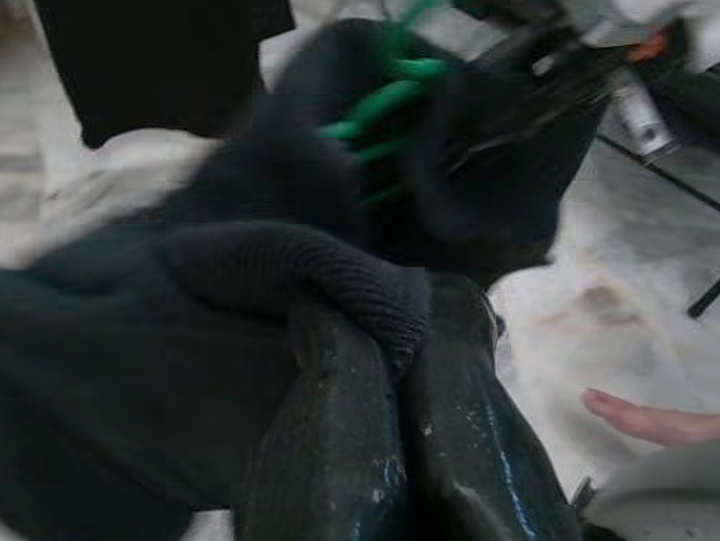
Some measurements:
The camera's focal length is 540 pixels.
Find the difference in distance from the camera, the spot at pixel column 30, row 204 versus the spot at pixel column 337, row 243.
38.2 in

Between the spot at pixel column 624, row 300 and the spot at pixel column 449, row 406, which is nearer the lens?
the spot at pixel column 449, row 406

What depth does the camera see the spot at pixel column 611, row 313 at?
41.0 in

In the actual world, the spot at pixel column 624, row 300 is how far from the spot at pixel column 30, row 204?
46.9 in

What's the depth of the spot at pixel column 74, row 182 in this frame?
43.1 in

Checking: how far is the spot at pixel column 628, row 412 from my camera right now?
32.0 in

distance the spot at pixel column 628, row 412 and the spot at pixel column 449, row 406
34.3 in

